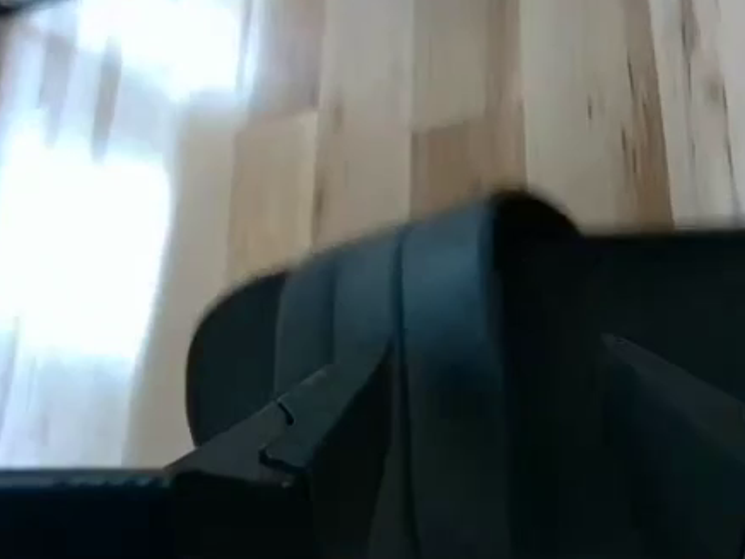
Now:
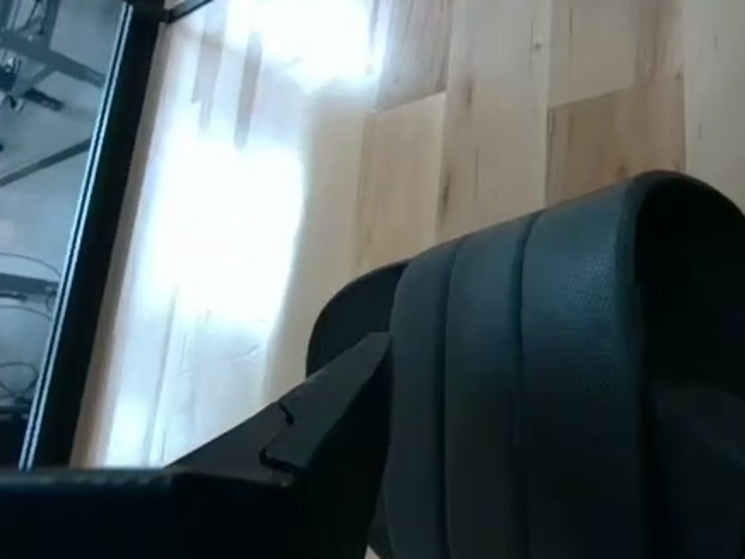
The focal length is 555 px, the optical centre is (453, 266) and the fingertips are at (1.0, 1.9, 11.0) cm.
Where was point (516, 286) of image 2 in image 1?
[397, 292]
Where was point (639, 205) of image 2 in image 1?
[494, 220]
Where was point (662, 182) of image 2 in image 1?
[511, 199]
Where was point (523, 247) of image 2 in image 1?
[400, 256]
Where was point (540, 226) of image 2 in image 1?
[414, 238]
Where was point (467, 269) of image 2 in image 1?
[350, 277]
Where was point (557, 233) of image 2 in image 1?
[431, 244]
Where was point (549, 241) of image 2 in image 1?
[424, 252]
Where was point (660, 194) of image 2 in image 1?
[509, 210]
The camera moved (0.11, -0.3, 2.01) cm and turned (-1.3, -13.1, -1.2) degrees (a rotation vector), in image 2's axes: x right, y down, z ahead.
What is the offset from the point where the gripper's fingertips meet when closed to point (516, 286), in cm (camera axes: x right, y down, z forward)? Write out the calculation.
Same point in image 1: (397, 292)
Lens distortion: small
Without the rotation = (397, 292) rotated by (1.3, 13.1, 1.2) degrees = (524, 280)
Shift in x = 524 - 516 = 8 px, too small to triangulate
Depth by eye: about 10.2 cm
Right of the camera = (x - centre x) * depth / focal length = (516 - 453) * 10.2 / 555 = 1.2 cm
Down from the camera = (y - centre y) * depth / focal length = (286 - 266) * 10.2 / 555 = 0.4 cm
From the fingertips = (right, down, depth) - fingertips = (1.2, 0.4, 10.2) - (1.0, 1.9, 11.0) = (0.2, -1.5, -0.8) cm
Between the fingers? maybe
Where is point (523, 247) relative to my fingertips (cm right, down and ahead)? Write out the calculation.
Same point in image 1: (400, 256)
Lens distortion: small
Without the rotation = (400, 256) rotated by (1.3, 13.1, 1.2) degrees = (528, 243)
Shift in x = 528 - 523 = 5 px, too small to triangulate
Depth by eye: about 10.4 cm
Right of the camera = (x - centre x) * depth / focal length = (523 - 453) * 10.4 / 555 = 1.3 cm
Down from the camera = (y - centre y) * depth / focal length = (247 - 266) * 10.4 / 555 = -0.4 cm
From the fingertips = (right, down, depth) - fingertips = (1.3, -0.4, 10.4) - (1.0, 1.9, 11.0) = (0.3, -2.3, -0.6) cm
Between the fingers? no
